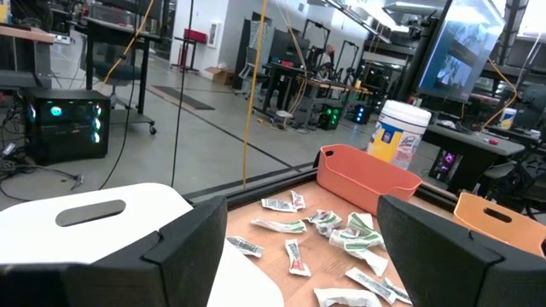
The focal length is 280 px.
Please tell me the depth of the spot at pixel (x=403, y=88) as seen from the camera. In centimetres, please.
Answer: It's 104.2 cm away.
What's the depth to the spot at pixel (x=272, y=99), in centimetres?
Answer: Roughly 473.4 cm from the viewpoint.
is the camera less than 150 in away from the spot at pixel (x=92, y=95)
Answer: yes
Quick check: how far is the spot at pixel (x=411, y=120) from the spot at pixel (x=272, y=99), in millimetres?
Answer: About 4251 mm, straight-line.
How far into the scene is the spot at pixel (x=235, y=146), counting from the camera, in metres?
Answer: 2.941 m, roughly.
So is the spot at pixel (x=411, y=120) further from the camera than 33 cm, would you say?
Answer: yes
